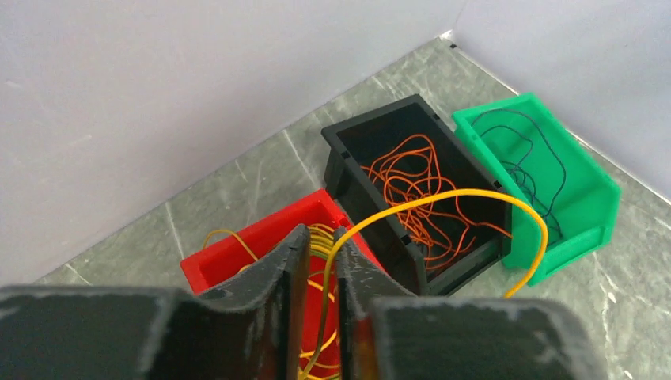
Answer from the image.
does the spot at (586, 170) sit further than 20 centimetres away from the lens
Yes.
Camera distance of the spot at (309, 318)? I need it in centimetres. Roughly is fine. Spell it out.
Twenty-nine centimetres.
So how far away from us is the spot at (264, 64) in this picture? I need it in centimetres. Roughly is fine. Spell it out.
Thirty-one centimetres.
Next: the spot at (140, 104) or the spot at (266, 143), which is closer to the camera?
The spot at (140, 104).
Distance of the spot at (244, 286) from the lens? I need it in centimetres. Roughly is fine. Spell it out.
Eight centimetres.
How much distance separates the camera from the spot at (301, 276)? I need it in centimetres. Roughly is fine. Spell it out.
Twelve centimetres.
